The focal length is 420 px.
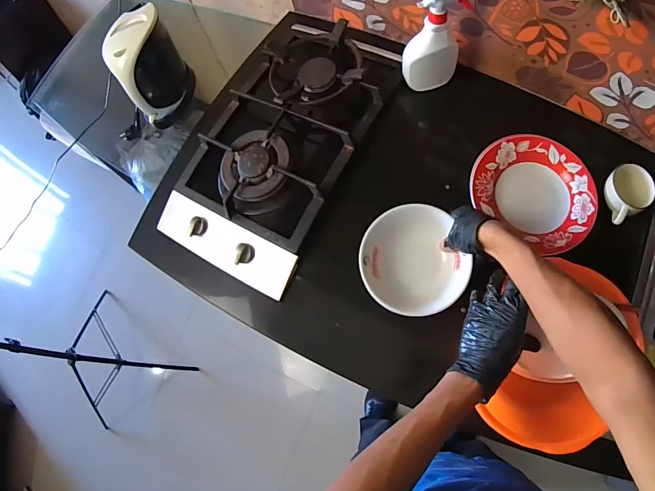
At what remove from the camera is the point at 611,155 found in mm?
692

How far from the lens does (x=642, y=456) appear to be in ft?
0.711

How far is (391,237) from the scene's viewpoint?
23.74 inches

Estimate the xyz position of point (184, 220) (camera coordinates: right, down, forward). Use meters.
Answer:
(-0.269, -0.043, 0.738)

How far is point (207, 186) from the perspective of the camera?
29.05 inches

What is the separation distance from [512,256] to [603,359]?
165 mm

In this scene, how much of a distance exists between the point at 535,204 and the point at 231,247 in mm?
518

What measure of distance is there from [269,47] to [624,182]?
2.275ft

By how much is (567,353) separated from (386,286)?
30.4 cm

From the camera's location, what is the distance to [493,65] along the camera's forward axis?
2.272 feet

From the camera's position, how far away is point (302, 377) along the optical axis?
1468 millimetres

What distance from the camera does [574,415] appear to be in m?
0.486

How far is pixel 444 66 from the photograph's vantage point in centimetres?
69.2

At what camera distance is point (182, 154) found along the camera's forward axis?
0.787m

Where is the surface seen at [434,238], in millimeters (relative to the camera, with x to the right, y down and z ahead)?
(155, -10, 590)

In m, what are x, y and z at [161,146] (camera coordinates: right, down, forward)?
(-0.679, -0.370, 1.519)
